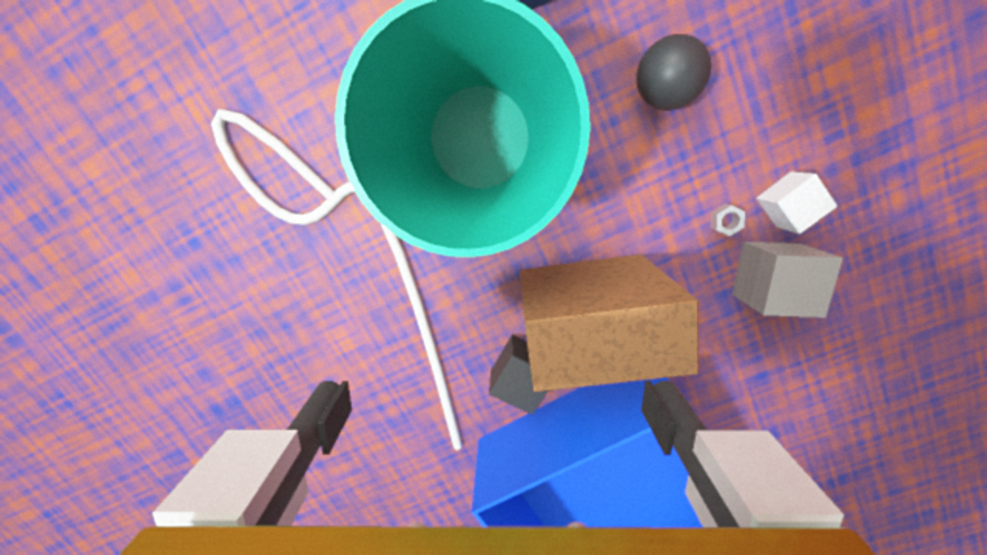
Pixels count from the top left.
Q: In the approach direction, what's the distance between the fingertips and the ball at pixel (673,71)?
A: Approx. 0.093m
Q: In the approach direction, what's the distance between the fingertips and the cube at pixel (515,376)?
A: Approx. 0.093m
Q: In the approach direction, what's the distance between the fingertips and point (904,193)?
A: Approx. 0.123m
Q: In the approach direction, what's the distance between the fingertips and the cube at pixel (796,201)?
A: Approx. 0.101m
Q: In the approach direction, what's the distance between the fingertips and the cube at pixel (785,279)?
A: Approx. 0.088m
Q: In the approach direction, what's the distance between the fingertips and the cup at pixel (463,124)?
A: Approx. 0.127m
